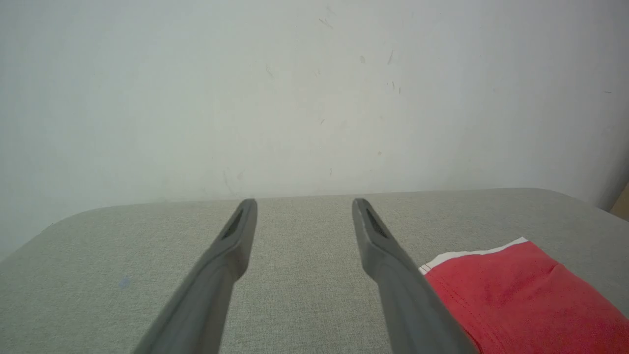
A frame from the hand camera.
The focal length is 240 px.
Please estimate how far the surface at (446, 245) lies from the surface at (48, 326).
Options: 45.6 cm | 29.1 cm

45.6 cm

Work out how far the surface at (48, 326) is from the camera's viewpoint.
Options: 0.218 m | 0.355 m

0.218 m

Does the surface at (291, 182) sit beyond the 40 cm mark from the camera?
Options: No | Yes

Yes

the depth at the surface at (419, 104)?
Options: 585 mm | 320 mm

585 mm

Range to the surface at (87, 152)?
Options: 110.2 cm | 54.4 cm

54.4 cm

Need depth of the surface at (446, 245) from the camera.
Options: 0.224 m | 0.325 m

0.325 m

